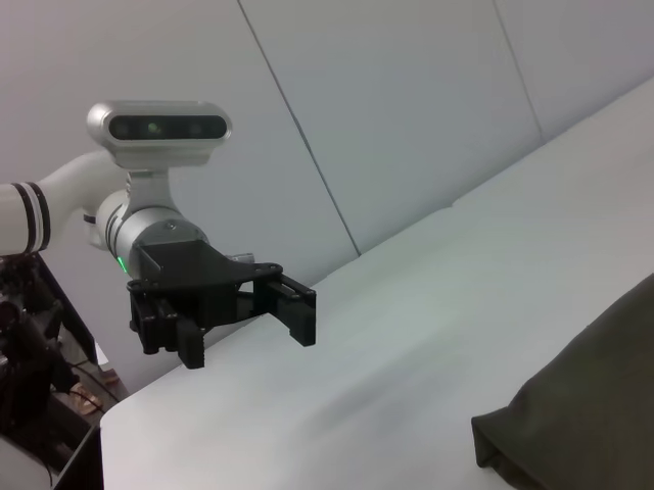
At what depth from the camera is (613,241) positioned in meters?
0.63

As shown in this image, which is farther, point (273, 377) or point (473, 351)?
point (273, 377)

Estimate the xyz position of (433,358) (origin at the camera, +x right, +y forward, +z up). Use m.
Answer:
(0.095, 0.580, -0.104)

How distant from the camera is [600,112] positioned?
3.496 feet

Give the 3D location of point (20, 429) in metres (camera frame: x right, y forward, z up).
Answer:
(-0.834, 1.672, -0.488)

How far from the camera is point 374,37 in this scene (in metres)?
0.95

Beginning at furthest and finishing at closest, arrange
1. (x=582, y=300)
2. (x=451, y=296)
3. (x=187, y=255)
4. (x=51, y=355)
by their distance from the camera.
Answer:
(x=51, y=355), (x=451, y=296), (x=582, y=300), (x=187, y=255)

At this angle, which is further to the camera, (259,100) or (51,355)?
(51,355)

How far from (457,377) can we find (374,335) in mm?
167

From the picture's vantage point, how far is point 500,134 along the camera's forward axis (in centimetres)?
104.8

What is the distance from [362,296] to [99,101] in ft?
1.42

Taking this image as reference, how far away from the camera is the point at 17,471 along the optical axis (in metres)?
1.68

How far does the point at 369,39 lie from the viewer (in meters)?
0.95

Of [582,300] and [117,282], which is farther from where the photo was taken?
[117,282]

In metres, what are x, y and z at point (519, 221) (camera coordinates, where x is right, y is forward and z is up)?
(0.240, 0.799, 0.034)

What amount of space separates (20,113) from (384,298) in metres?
0.52

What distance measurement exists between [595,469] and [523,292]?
0.840 ft

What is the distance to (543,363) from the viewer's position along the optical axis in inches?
19.53

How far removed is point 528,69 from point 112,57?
65.8 cm

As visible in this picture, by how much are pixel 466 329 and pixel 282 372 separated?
230 millimetres

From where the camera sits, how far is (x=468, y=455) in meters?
0.44

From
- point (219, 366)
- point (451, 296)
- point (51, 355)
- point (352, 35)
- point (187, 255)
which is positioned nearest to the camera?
point (187, 255)

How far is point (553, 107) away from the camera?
1.07 meters
